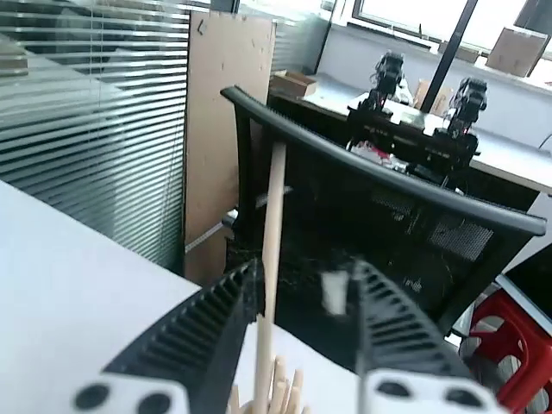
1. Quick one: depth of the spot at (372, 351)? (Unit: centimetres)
8.8 cm.
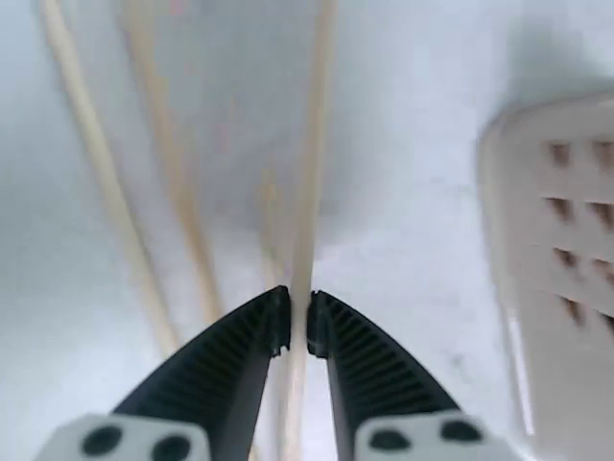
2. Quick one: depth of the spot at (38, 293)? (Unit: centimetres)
13.8 cm.
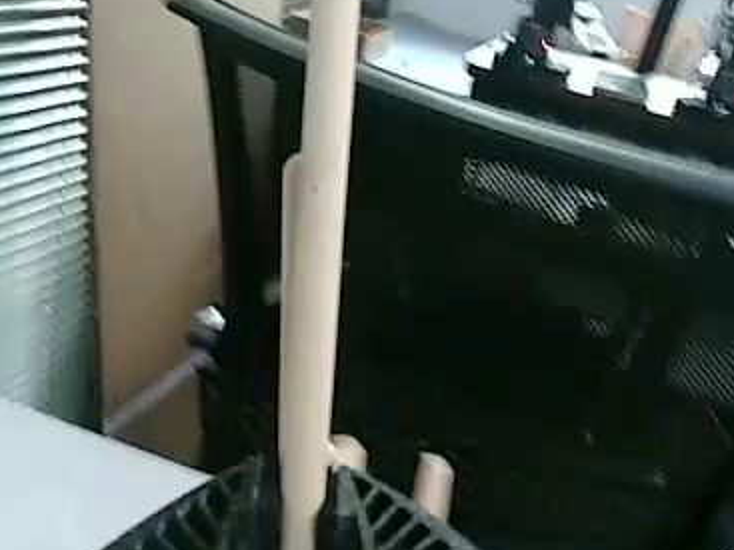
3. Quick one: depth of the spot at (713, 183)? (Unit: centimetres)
45.1 cm.
